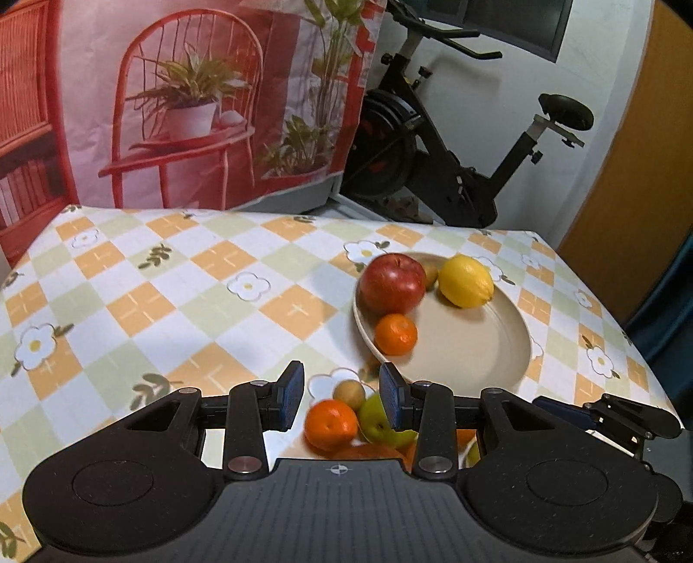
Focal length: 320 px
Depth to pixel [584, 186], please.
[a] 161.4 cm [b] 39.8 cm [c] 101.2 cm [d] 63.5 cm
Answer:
[c]
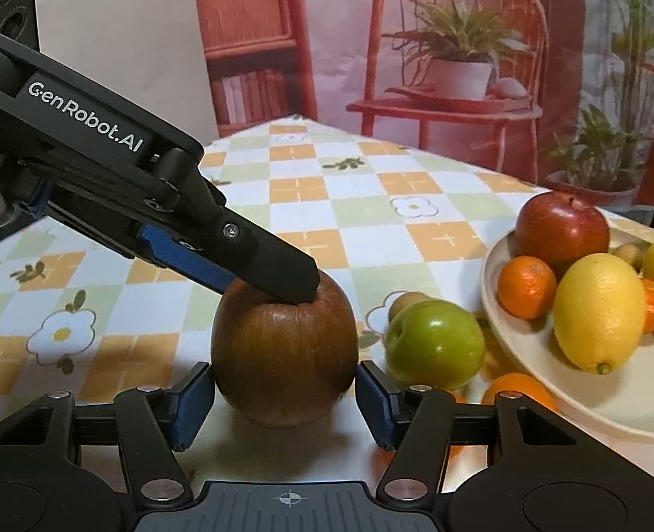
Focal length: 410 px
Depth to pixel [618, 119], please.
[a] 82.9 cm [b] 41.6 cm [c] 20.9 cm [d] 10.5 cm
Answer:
[a]
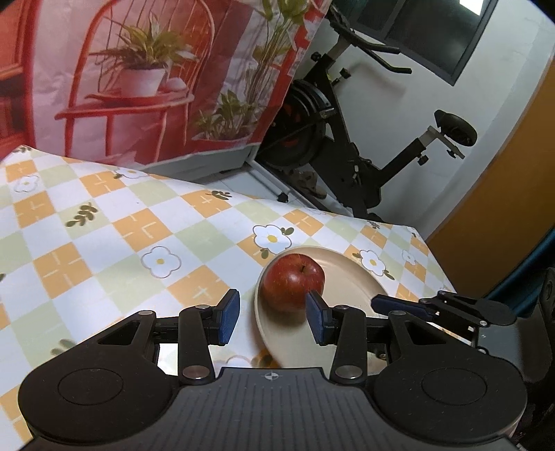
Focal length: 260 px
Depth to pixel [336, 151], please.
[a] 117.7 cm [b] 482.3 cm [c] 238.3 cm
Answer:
[a]
